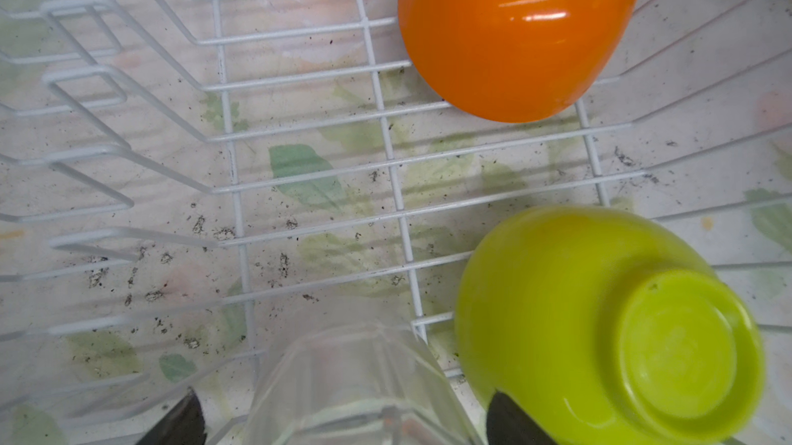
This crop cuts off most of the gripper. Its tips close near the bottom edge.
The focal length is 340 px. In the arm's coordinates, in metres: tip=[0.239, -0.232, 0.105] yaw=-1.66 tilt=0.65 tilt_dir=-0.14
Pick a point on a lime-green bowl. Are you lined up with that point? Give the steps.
Lime-green bowl: at (602, 325)
Where the gripper would land if it went straight down: (336, 355)
Error right in the picture ≈ 0.087 m
Error up in the picture ≈ 0.022 m
Picture right, in the arm's axes = (cos(yaw), sin(yaw)) = (cos(-1.66), sin(-1.66)) = (-0.089, -0.996)
Picture up, in the arm's axes = (-sin(yaw), cos(yaw)) = (0.996, -0.089)
Move = error right · picture right + error up · picture up = 0.087 · (-0.089, -0.996) + 0.022 · (0.996, -0.089) = (0.014, -0.089) m
Target = tip + move = (0.239, -0.232) + (0.014, -0.089) = (0.253, -0.321) m
Length of the move = √(0.014² + (-0.089)²) = 0.090 m
Lined up (within 0.02 m)? 0.090 ≥ 0.02, so no
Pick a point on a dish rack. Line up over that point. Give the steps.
Dish rack: at (71, 56)
Where the gripper would land if it went straight down: (336, 355)
Error right in the picture ≈ -0.157 m
Error up in the picture ≈ 0.161 m
Picture right, in the arm's axes = (cos(yaw), sin(yaw)) = (cos(-1.66), sin(-1.66)) = (-0.089, -0.996)
Picture up, in the arm's axes = (-sin(yaw), cos(yaw)) = (0.996, -0.089)
Move = error right · picture right + error up · picture up = -0.157 · (-0.089, -0.996) + 0.161 · (0.996, -0.089) = (0.174, 0.142) m
Target = tip + move = (0.239, -0.232) + (0.174, 0.142) = (0.413, -0.090) m
Length of the move = √(0.174² + 0.142²) = 0.225 m
Lined up before moving (within 0.02 m)? 0.225 ≥ 0.02, so no
